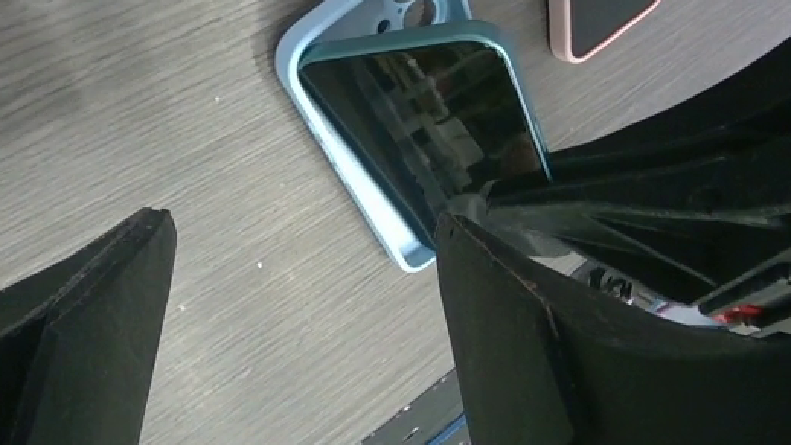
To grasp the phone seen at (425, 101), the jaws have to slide right.
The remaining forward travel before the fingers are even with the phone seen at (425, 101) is two inches.
